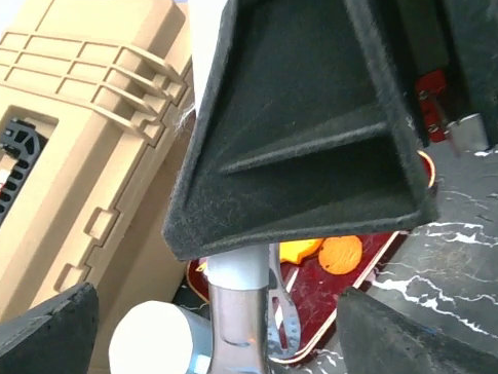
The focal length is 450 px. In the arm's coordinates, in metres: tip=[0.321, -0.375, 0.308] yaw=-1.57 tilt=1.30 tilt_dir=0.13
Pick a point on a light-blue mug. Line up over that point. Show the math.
Light-blue mug: at (159, 352)
Where the gripper would land: (215, 292)
Gap right in the picture ≈ -0.144 m
Gap up in the picture ≈ 0.012 m, ignoring height (the point only appears below the landing spot because of the viewpoint)
Picture right, in the arm's axes = (cos(yaw), sin(yaw)) = (cos(-1.57), sin(-1.57)) = (0.001, -1.000)
Picture up, in the arm's axes = (-sin(yaw), cos(yaw)) = (1.000, 0.001)
Move = gap right * picture right + gap up * picture up = -0.144 * (0.001, -1.000) + 0.012 * (1.000, 0.001) = (0.012, 0.144) m
New position = tip + move = (0.321, -0.375) + (0.012, 0.144) = (0.333, -0.231) m
Length of the move = sqrt(0.012^2 + 0.144^2) = 0.144 m
Lined up already (within 0.02 m)? 0.144 >= 0.02, so no
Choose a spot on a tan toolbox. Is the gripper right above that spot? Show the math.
Tan toolbox: at (44, 188)
Where the gripper would land: (215, 292)
Gap right in the picture ≈ -0.181 m
Gap up in the picture ≈ 0.120 m
Picture right, in the arm's axes = (cos(yaw), sin(yaw)) = (cos(-1.57), sin(-1.57)) = (0.001, -1.000)
Picture up, in the arm's axes = (-sin(yaw), cos(yaw)) = (1.000, 0.001)
Move = gap right * picture right + gap up * picture up = -0.181 * (0.001, -1.000) + 0.120 * (1.000, 0.001) = (0.120, 0.181) m
New position = tip + move = (0.321, -0.375) + (0.120, 0.181) = (0.441, -0.194) m
Length of the move = sqrt(0.120^2 + 0.181^2) = 0.217 m
Lined up (within 0.02 m)? 0.217 >= 0.02, so no
